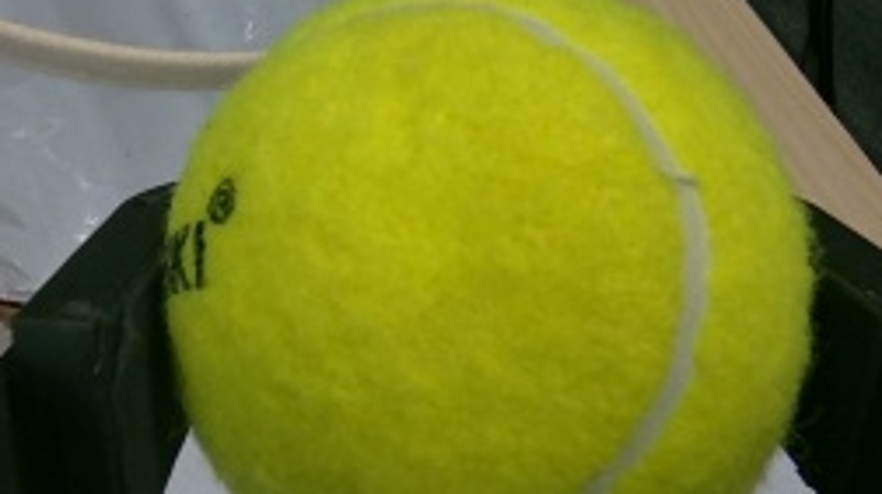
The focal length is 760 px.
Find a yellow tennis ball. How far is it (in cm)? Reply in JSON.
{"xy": [481, 292], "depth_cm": 6.1}
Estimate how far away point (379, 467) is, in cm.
6.1
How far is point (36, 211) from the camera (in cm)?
33.5
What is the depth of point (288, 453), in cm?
6.5
